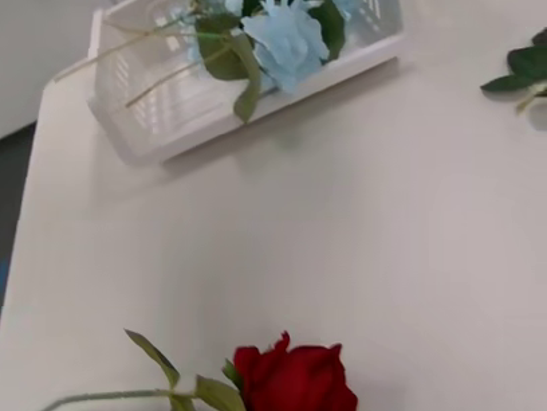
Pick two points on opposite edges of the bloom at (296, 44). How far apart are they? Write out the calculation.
True size ≈ 8.1 cm
Endpoints: (263, 13), (319, 65)
Size in pixels = sqrt((319 - 263)^2 + (65 - 13)^2) = 76 px
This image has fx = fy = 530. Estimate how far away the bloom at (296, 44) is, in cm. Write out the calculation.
Distance from the camera = focal length * true size / size in pixels = 530 * 8.1 / 76 = 56.5 cm
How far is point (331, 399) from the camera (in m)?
0.337
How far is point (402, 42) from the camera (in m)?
0.549
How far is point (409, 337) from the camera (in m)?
0.380
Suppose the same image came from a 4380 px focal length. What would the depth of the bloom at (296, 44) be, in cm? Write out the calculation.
Distance from the camera = focal length * true size / size in pixels = 4380 * 8.1 / 76 = 466.8 cm
